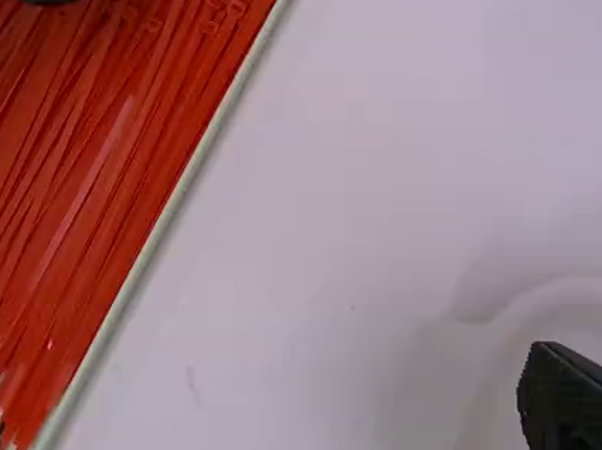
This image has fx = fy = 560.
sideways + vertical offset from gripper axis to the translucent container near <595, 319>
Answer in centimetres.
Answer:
The gripper should go 13.7 centimetres to the right and 7.8 centimetres down.
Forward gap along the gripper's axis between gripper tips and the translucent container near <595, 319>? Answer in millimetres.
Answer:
106 millimetres forward.
